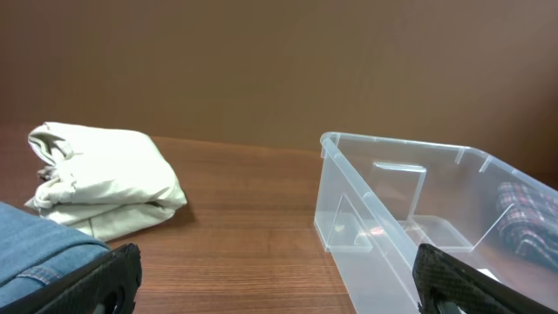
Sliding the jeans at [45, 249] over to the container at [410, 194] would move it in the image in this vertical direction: up.
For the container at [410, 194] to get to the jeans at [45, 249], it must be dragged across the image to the left.
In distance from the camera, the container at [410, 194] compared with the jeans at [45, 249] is farther.
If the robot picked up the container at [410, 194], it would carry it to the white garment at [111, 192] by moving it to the left in the frame.
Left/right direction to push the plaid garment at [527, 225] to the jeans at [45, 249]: left.
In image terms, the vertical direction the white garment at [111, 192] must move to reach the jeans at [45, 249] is down.
